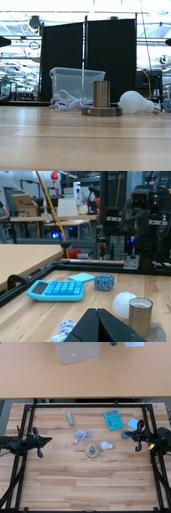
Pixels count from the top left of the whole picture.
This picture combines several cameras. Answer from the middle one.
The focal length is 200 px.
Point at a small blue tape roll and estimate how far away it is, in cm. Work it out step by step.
Location: (105, 282)
Endpoints: (94, 283), (114, 283)
Span in pixels = 114 − 94 = 20 px
Physical span ≈ 5.7 cm
Depth = focal length × physical span ÷ span in pixels = 200 × 5.7 ÷ 20 = 57.0 cm
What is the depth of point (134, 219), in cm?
53.7
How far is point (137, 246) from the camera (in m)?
0.711
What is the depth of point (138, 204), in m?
0.567
